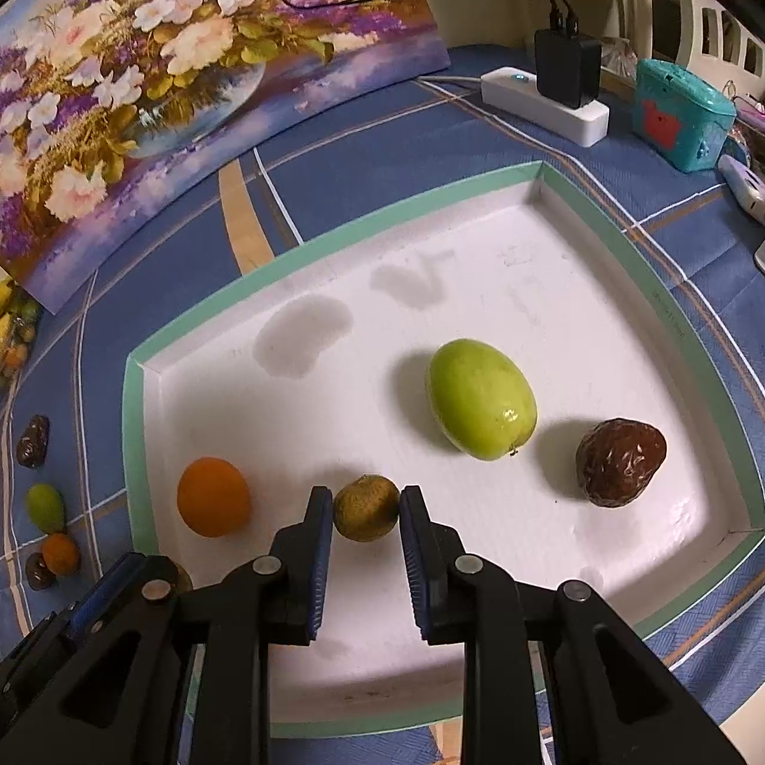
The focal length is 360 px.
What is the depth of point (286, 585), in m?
0.075
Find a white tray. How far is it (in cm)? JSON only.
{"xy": [292, 375], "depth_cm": 18.6}
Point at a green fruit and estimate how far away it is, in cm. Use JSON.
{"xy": [482, 399], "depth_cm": 11.9}
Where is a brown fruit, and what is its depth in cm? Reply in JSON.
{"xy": [619, 455], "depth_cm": 10.3}
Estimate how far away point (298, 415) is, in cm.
17.8
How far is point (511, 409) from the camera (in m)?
0.117
